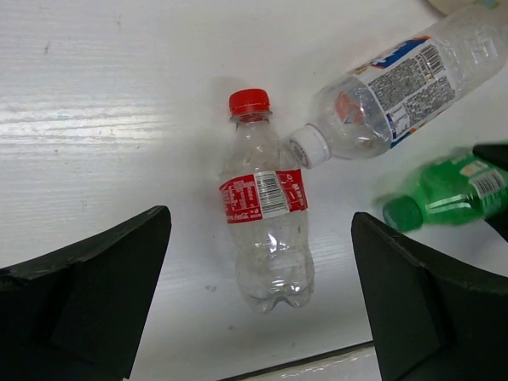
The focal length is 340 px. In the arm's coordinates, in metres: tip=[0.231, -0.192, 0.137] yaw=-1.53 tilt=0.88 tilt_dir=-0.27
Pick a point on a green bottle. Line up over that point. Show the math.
Green bottle: at (458, 189)
Spot straight below the gripper: (219, 196)
Error right in the picture ≈ 0.194 m
Error up in the picture ≈ 0.001 m
Picture right, in the arm's axes = (cos(yaw), sin(yaw)) = (cos(-1.53), sin(-1.53)) = (0.041, -0.999)
Picture up, in the arm's axes = (-sin(yaw), cos(yaw)) = (0.999, 0.041)
Move = error right × picture right + error up × picture up = 0.194 × (0.041, -0.999) + 0.001 × (0.999, 0.041) = (0.009, -0.194) m
Target = tip + move = (0.231, -0.192) + (0.009, -0.194) = (0.240, -0.386) m
Distance to move = √(0.009² + (-0.194)²) = 0.194 m
Lined up before moving (within 0.02 m)? 0.194 ≥ 0.02, so no
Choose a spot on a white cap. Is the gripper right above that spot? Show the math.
White cap: at (308, 141)
Spot straight below the gripper: (219, 196)
Error right in the picture ≈ 0.064 m
Error up in the picture ≈ 0.038 m
Picture right, in the arm's axes = (cos(yaw), sin(yaw)) = (cos(-1.53), sin(-1.53)) = (0.041, -0.999)
Picture up, in the arm's axes = (-sin(yaw), cos(yaw)) = (0.999, 0.041)
Move = error right × picture right + error up × picture up = 0.064 × (0.041, -0.999) + 0.038 × (0.999, 0.041) = (0.041, -0.062) m
Target = tip + move = (0.231, -0.192) + (0.041, -0.062) = (0.272, -0.254) m
Distance to move = √(0.041² + (-0.062)²) = 0.074 m
Lined up (within 0.02 m)? 0.074 ≥ 0.02, so no
